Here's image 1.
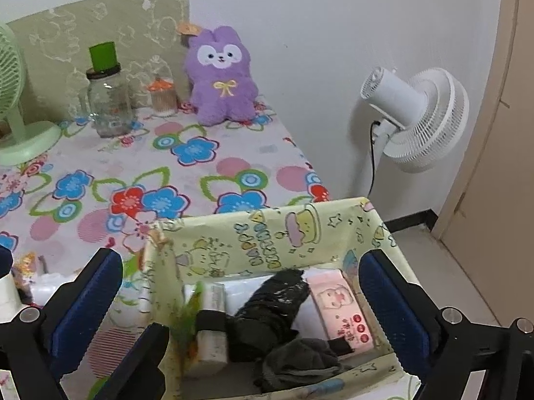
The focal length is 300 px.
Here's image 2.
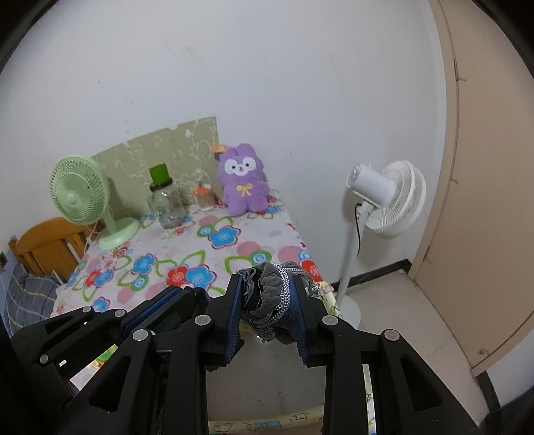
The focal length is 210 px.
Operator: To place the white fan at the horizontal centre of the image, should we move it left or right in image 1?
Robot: left
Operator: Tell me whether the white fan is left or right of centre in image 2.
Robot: right
